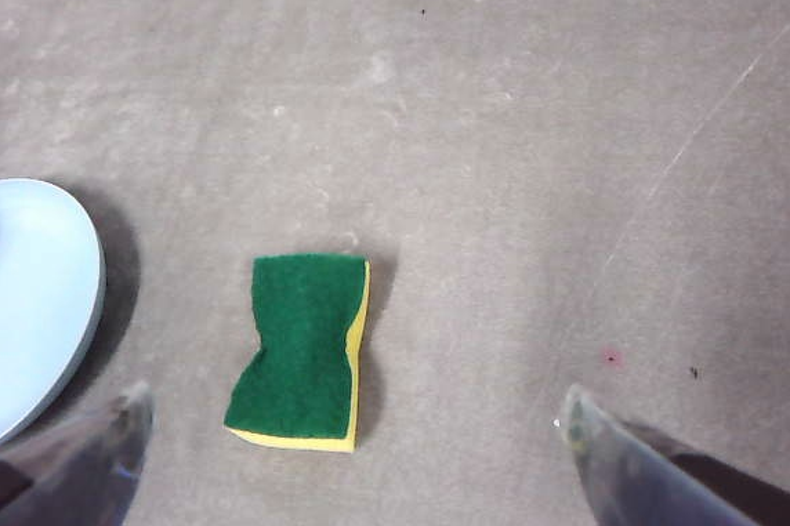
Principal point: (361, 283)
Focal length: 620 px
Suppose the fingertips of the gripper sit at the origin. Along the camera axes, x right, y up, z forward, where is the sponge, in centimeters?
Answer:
(-3.4, -3.1, 17.9)
